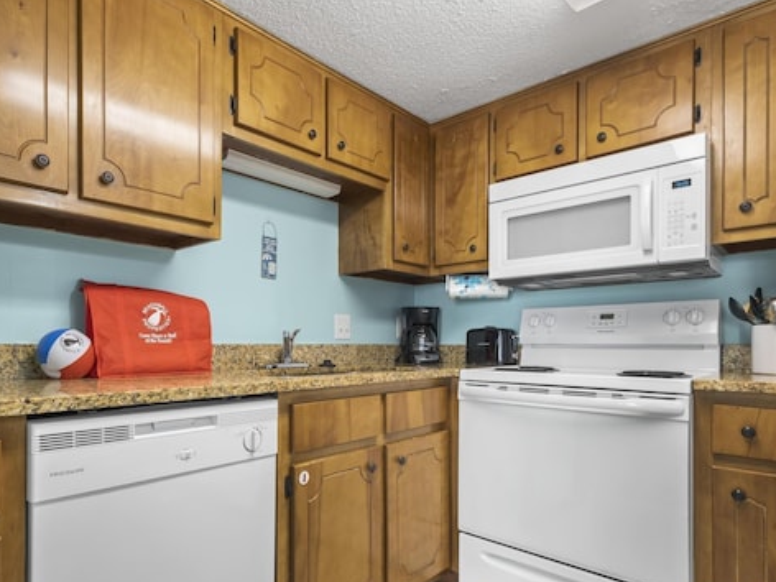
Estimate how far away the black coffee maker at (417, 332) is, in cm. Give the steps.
Edge pixels: (419, 306), (419, 365)
Physical span ≈ 31.9 cm
Span in the image = 365 − 306 = 59 px
Focal length ≈ 490 px
Depth = focal length × physical span ÷ span in the image = 490 × 31.9 ÷ 59 = 264.9 cm
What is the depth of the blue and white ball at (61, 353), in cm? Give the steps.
Edge pixels: (35, 353), (94, 353)
Physical span ≈ 17.7 cm
Span in the image = 94 − 35 = 59 px
Depth = focal length × physical span ÷ span in the image = 490 × 17.7 ÷ 59 = 147.0 cm
